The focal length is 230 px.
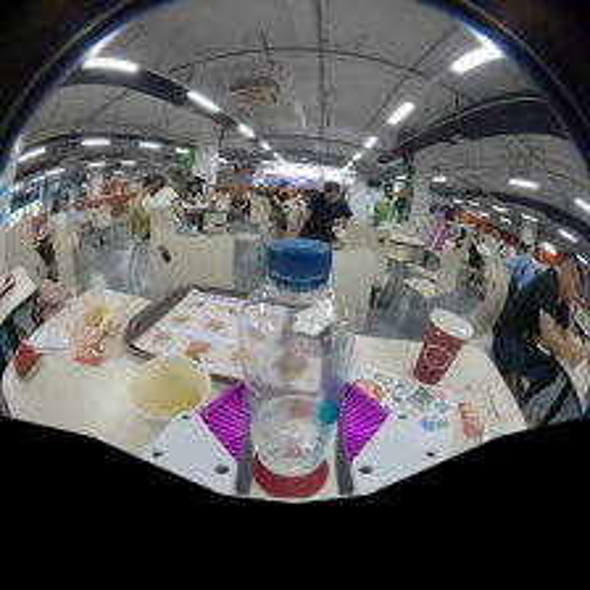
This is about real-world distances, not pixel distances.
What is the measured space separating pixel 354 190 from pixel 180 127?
6130 millimetres

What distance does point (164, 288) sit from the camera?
29.73 inches

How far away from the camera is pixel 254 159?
22.748 feet

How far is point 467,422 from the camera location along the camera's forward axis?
10.28 inches

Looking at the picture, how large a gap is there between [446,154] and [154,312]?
283.27 inches

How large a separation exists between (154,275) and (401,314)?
7.512 feet

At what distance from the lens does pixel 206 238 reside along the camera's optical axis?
722 mm

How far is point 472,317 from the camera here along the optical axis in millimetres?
2495

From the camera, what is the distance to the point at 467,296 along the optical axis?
10.670 feet

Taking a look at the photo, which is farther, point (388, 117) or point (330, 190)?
point (388, 117)

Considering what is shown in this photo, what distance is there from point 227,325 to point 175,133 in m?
8.043

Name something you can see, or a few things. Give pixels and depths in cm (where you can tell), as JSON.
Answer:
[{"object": "red paper cup", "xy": [441, 346], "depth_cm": 32.3}, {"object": "clear plastic bottle", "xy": [291, 356]}, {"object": "yellow cup", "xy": [172, 385], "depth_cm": 23.4}, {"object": "tray", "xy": [190, 325], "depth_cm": 44.5}, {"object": "white table", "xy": [106, 401]}]

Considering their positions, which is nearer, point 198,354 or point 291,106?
point 198,354

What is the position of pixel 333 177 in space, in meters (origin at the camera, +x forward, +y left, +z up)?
(7.122, -1.259, 3.975)

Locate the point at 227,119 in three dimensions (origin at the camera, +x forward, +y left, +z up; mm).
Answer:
(4356, 1736, 4400)

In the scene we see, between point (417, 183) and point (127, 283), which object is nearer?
point (127, 283)

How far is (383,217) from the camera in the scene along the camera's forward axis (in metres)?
2.211

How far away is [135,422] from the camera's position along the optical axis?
8.61 inches
